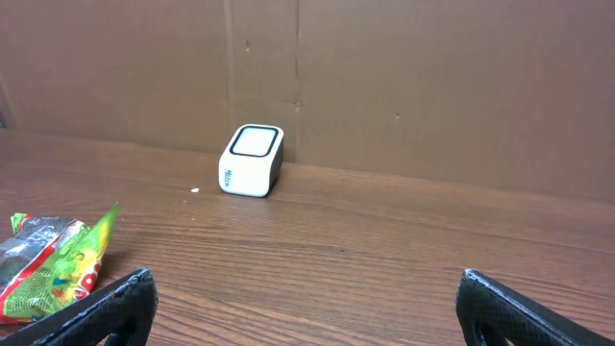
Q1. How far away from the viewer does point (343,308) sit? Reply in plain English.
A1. Somewhere near 31.9 centimeters.

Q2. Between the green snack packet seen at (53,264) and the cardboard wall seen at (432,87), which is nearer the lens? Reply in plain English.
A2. Closer: the green snack packet

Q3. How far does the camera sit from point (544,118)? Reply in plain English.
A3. About 52.0 centimeters.

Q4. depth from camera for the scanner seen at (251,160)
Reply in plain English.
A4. Roughly 51.3 centimeters.

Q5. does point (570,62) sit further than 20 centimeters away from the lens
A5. yep

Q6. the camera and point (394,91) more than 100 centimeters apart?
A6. nope

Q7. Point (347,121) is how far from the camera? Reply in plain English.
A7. Estimated at 60.5 centimeters.

